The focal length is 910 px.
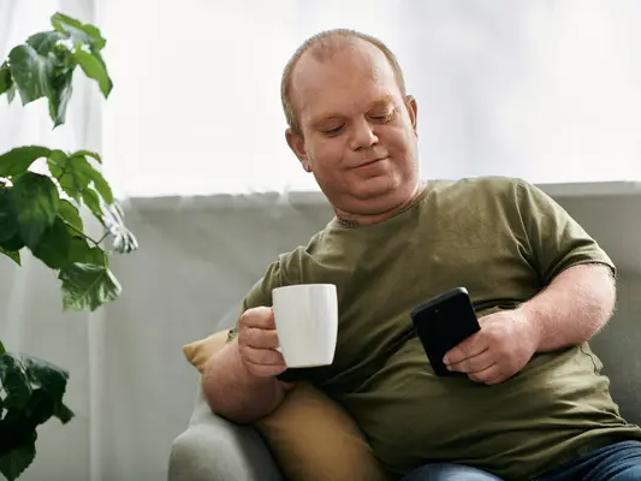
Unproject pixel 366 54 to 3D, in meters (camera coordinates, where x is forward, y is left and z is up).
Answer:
(1.45, -0.07, 0.30)

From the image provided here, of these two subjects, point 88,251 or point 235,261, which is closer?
point 88,251

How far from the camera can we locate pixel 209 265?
1.93 meters

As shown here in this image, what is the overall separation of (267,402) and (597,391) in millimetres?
486

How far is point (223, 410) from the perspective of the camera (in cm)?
135

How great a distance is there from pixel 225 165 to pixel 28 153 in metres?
0.58

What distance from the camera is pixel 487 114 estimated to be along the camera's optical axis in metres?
1.78

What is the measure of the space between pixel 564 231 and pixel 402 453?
16.8 inches

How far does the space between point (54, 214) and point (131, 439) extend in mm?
822

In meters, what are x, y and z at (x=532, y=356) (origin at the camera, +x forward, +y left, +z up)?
(1.30, -0.30, -0.17)

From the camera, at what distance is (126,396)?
1.97 metres

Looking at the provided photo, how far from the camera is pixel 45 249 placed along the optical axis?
4.28 ft

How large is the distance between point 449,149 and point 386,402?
2.10ft

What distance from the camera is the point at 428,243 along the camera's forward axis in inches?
55.8

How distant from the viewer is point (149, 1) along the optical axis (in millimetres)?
1941

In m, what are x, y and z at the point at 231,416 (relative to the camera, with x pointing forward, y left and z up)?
(1.36, 0.13, -0.26)

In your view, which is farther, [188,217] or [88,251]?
[188,217]

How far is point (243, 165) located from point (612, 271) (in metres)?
0.81

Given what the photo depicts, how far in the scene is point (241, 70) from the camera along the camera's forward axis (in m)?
1.89

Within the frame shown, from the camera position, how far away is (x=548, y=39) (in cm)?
175

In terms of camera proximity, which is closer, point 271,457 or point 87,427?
point 271,457
